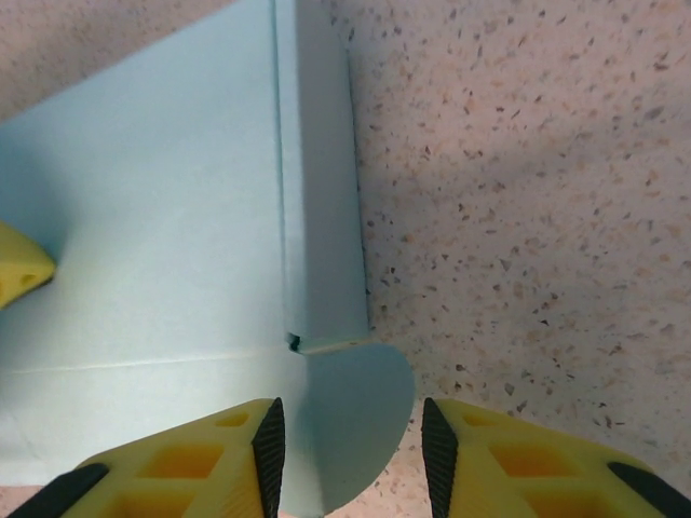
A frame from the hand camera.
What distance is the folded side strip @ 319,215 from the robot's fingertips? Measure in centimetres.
5.3
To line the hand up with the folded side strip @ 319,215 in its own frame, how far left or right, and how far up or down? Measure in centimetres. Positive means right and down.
[-0.9, -3.3]
